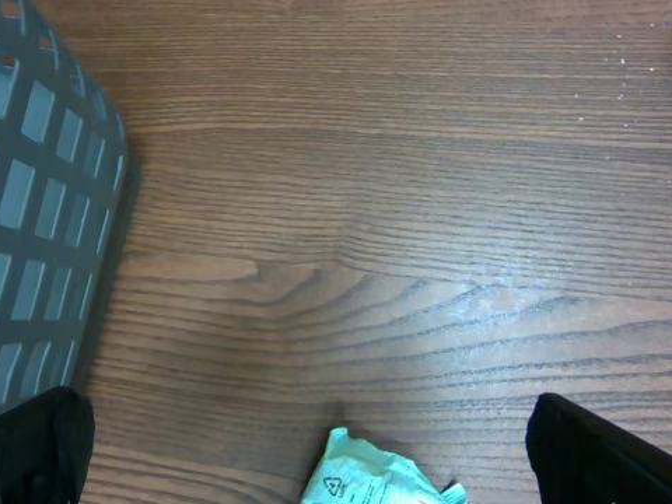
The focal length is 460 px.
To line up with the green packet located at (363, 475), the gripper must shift right.
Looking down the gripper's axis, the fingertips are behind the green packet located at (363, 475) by 8.8cm.
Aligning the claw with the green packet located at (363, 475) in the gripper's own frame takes 3.0cm to the right and 13.3cm down.
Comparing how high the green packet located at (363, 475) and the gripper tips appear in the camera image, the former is lower.
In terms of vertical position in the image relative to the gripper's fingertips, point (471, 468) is further down.
